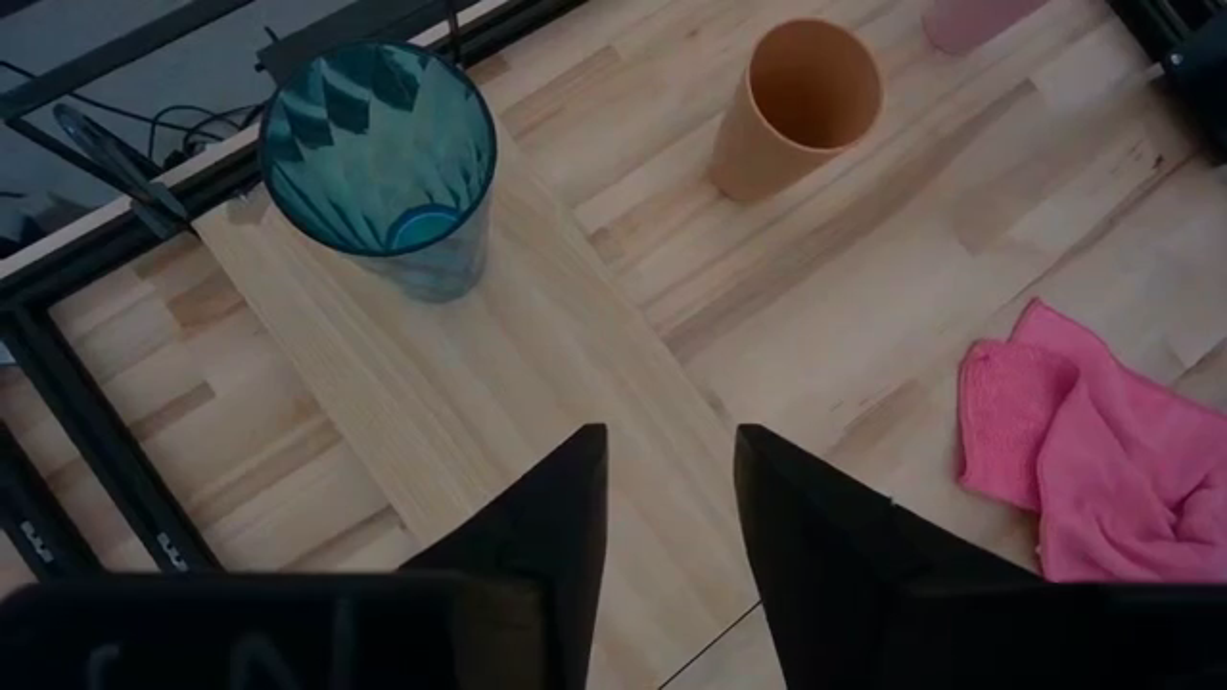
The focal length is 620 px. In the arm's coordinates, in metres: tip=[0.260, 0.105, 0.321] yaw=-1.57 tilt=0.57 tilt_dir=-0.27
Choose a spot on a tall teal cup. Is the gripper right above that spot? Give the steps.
Tall teal cup: at (380, 163)
Spot straight below the gripper: (554, 471)
Offset right in the picture: about -0.101 m
Offset up in the picture: about 0.154 m
Picture right, in the arm's axes = (cos(yaw), sin(yaw)) = (cos(-1.57), sin(-1.57)) = (0.001, -1.000)
Picture up, in the arm's axes = (-sin(yaw), cos(yaw)) = (1.000, 0.001)
Move = offset right * picture right + offset up * picture up = -0.101 * (0.001, -1.000) + 0.154 * (1.000, 0.001) = (0.154, 0.101) m
Target = tip + move = (0.260, 0.105) + (0.154, 0.101) = (0.414, 0.206) m
Distance to move = sqrt(0.154^2 + 0.101^2) = 0.184 m
Lined up (within 0.02 m)? 0.184 >= 0.02, so no
